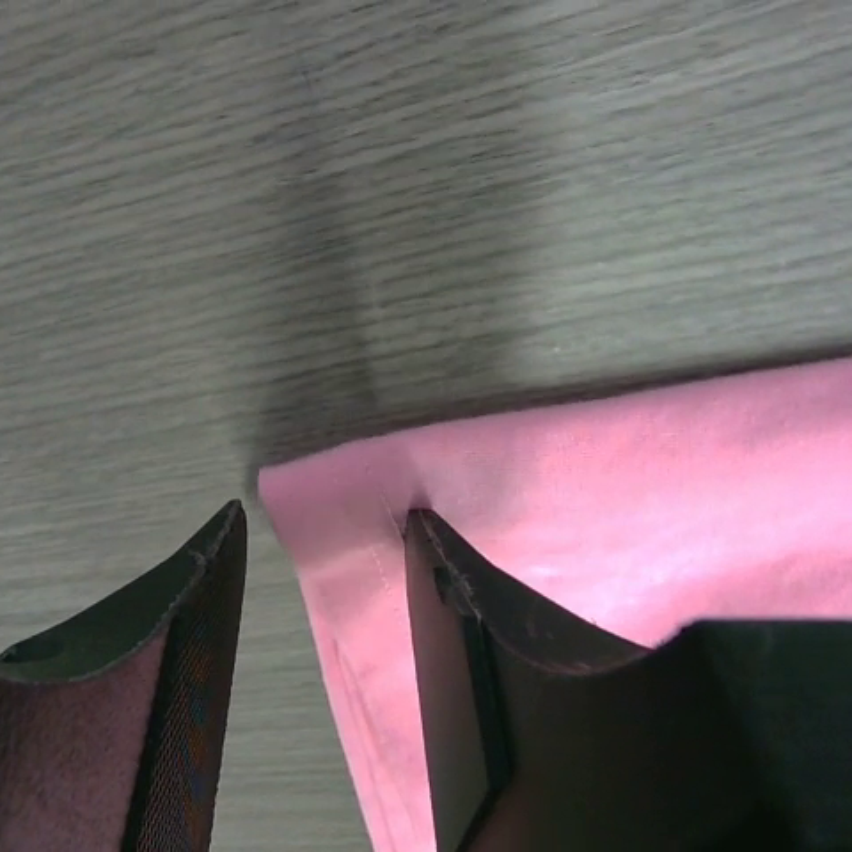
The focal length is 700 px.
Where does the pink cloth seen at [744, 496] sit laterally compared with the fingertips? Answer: right: 3.2 inches
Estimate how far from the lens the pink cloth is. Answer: approximately 5.4 inches
